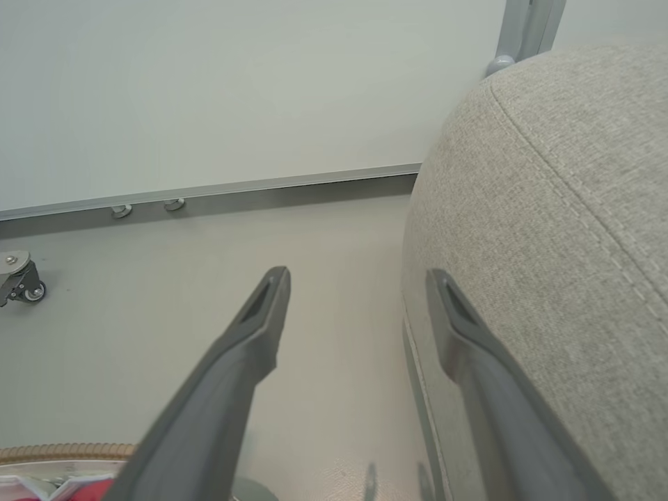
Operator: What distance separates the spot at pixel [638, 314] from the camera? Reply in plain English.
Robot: Estimated at 10.2 centimeters.
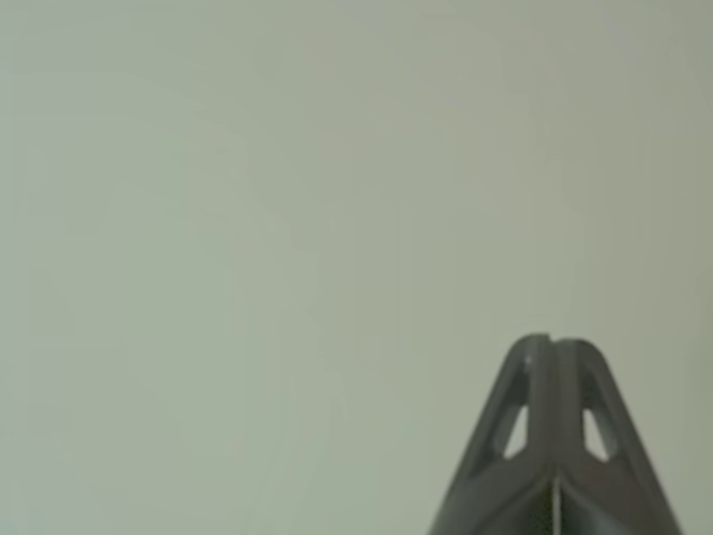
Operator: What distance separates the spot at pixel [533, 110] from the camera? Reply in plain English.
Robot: Estimated at 61.7 centimeters.
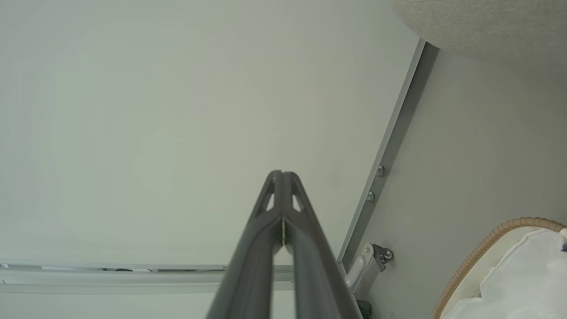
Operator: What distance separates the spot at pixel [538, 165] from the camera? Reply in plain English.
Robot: Estimated at 41.4 centimeters.
